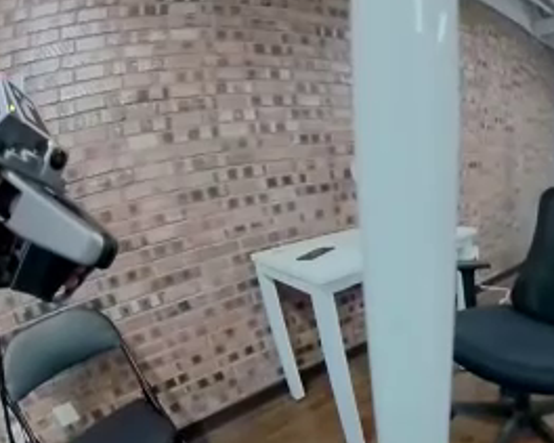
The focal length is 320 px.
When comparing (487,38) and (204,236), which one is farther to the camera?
(487,38)

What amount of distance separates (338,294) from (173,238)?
2.808ft

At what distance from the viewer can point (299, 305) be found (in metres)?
1.589

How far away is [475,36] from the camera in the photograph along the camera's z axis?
198.6cm

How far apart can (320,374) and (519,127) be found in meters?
2.605

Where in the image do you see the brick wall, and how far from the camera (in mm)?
[171,122], 1385 mm

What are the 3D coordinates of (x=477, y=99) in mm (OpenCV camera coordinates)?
(1366, -988, 2012)

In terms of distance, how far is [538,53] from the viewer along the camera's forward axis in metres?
2.336

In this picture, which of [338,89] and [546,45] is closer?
[338,89]

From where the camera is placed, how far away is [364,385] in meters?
1.428

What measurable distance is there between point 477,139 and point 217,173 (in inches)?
71.04

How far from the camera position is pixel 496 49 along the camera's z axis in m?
2.080

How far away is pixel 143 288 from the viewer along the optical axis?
4.454 feet

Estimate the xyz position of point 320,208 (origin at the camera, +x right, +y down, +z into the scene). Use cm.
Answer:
(20.9, -6.5, 162.1)

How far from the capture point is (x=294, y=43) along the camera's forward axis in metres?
1.539

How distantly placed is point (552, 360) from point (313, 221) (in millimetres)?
1245

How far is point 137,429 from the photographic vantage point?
94.9 centimetres

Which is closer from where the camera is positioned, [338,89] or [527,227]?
[338,89]
